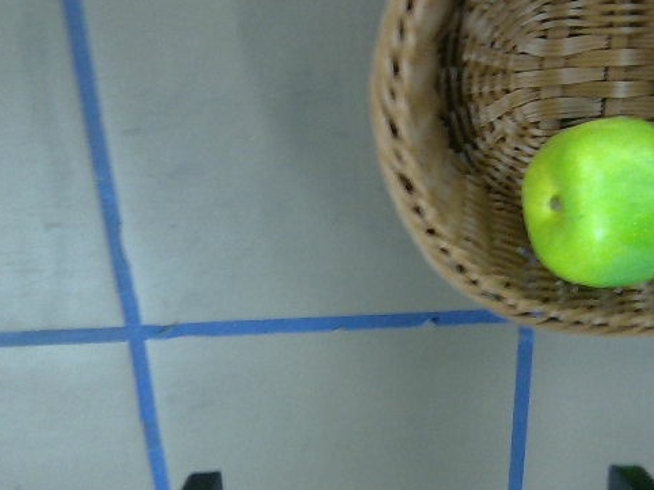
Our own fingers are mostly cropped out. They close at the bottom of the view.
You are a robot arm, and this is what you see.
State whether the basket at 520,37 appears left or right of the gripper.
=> right
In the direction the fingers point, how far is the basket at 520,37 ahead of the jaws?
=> 0.182 metres
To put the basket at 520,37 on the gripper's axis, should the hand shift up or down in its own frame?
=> up
